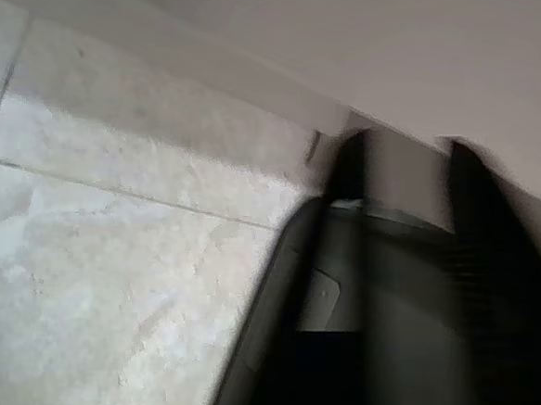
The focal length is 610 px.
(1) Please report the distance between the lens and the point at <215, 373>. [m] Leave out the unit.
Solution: 0.815
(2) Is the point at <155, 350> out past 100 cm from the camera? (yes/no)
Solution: No
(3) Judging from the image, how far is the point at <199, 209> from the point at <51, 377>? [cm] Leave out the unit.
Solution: 24.2
